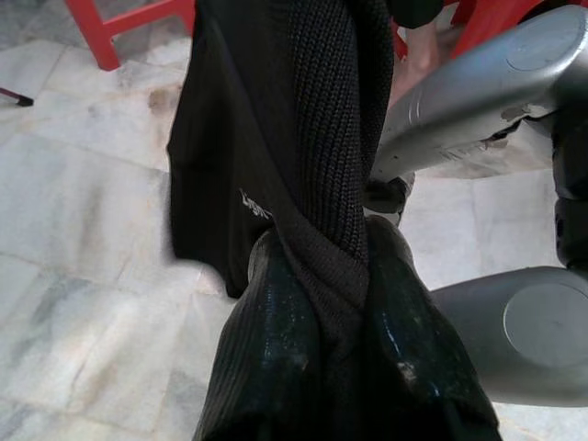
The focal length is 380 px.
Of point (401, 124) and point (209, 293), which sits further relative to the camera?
point (209, 293)

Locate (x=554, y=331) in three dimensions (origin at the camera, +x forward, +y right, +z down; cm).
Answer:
(24.0, 16.7, 7.3)

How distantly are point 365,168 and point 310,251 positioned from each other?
0.025 meters

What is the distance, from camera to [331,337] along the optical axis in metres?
0.063

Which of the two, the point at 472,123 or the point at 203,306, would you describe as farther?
the point at 203,306

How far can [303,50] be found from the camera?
63mm

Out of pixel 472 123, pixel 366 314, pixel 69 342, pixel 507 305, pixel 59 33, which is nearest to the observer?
pixel 366 314

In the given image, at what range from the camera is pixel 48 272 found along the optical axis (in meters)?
0.856

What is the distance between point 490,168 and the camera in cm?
95.5

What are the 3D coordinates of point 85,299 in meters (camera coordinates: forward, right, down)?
(0.841, -0.477, 0.181)

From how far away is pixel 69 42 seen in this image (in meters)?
1.040

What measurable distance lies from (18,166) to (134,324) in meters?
0.510

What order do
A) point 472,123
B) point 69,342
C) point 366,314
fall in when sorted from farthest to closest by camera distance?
point 69,342 → point 472,123 → point 366,314

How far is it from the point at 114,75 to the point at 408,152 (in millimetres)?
924

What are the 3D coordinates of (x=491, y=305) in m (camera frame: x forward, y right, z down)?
(0.266, 0.140, 0.062)

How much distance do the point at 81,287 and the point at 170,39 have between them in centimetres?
72.9

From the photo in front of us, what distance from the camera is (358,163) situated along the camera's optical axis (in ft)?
0.218

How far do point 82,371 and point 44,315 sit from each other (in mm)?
156

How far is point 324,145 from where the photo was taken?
65 millimetres

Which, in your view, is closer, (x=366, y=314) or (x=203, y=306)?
(x=366, y=314)

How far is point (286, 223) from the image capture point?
0.068 meters

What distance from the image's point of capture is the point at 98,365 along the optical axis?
79.6 centimetres

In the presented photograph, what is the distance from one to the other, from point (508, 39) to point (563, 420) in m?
0.855
